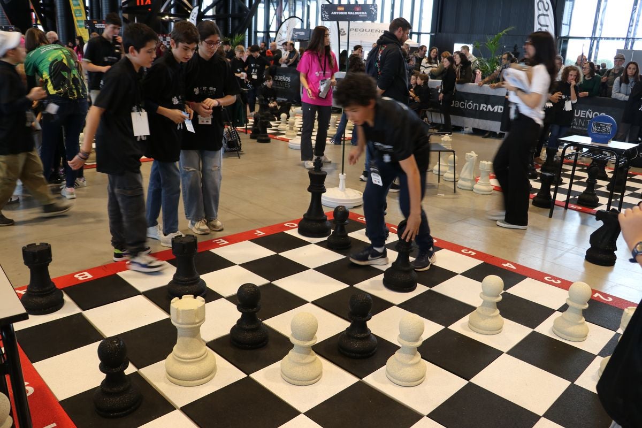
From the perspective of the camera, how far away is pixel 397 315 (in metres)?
2.54

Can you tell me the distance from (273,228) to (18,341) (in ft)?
6.13

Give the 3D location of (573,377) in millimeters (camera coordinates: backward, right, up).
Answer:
(-2090, 1018, -662)

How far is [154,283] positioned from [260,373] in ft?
3.34

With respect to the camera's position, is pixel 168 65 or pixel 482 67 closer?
pixel 168 65

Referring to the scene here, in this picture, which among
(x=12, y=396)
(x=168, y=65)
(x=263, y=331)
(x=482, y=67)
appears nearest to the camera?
(x=12, y=396)

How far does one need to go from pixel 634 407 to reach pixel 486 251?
7.77 feet

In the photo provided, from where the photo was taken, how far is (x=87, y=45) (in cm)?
459

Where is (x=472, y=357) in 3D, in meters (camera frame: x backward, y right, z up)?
(-2.21, 0.64, -0.61)

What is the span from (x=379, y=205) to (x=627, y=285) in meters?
1.54

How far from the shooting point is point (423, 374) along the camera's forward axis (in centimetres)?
200

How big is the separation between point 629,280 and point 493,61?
7658 millimetres

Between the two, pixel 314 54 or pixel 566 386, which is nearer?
pixel 566 386

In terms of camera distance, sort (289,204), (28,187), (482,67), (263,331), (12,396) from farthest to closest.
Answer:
(482,67)
(289,204)
(28,187)
(263,331)
(12,396)

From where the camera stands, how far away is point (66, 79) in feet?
12.9

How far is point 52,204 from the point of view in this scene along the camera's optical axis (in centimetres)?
379

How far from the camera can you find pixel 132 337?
2242 mm

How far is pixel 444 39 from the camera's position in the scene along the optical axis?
18.3m

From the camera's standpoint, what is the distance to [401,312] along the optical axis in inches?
101

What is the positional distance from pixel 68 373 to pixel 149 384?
32 cm

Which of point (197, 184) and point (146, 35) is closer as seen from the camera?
point (146, 35)

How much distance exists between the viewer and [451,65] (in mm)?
8430

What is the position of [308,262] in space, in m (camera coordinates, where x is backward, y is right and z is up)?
(-3.13, -0.07, -0.30)
